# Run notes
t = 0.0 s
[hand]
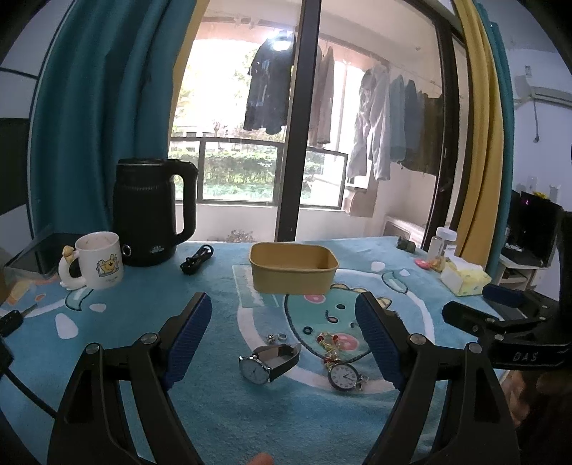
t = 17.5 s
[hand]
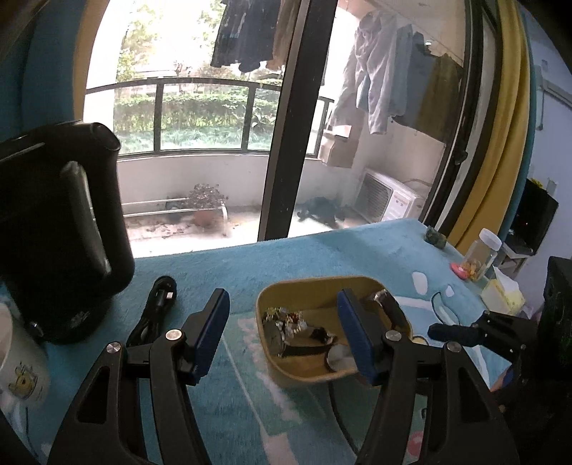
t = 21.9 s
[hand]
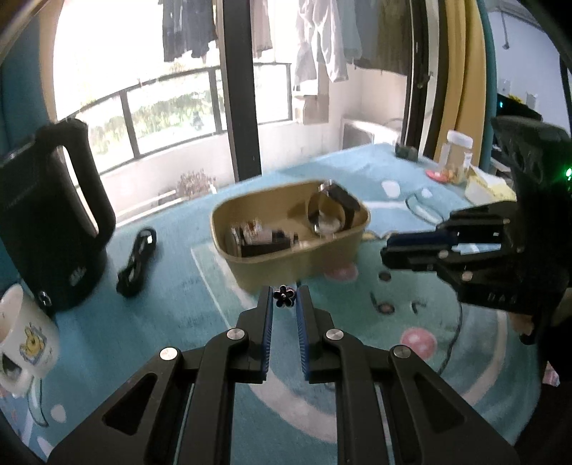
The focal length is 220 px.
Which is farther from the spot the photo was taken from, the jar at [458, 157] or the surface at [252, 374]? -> The jar at [458, 157] is further away.
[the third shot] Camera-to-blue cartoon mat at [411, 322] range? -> Approximately 17.4 cm.
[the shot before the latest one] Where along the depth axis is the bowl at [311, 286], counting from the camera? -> Maybe 24.6 cm.
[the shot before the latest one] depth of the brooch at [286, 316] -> 22.5 cm, roughly.
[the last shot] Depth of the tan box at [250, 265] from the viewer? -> Looks like 18.5 cm.
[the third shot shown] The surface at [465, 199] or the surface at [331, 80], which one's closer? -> It looks like the surface at [465, 199] is nearer.
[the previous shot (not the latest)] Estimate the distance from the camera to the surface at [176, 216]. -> The camera is 163.5 cm from the surface at [176, 216].
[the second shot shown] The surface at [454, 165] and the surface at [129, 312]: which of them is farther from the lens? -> The surface at [454, 165] is more distant.
